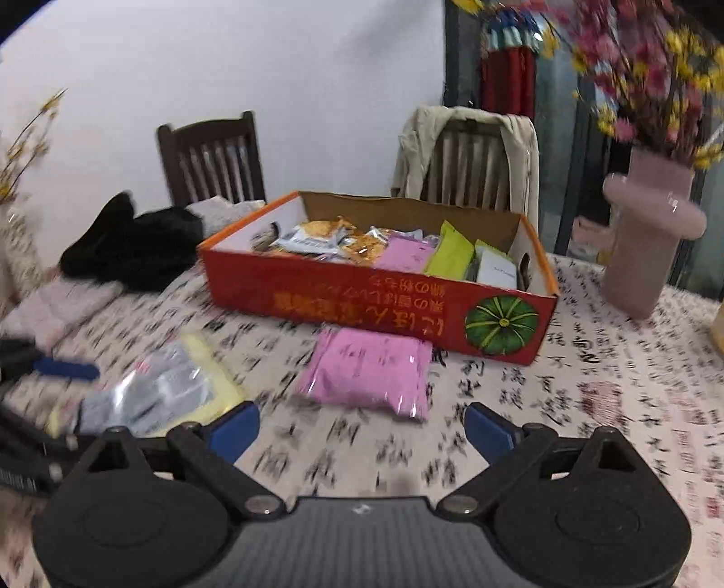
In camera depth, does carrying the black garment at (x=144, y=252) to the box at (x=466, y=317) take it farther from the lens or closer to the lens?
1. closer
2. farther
1.
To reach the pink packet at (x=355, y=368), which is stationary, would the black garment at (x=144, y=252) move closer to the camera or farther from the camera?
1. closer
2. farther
1.
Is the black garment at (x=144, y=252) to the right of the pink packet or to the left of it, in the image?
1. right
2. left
2.
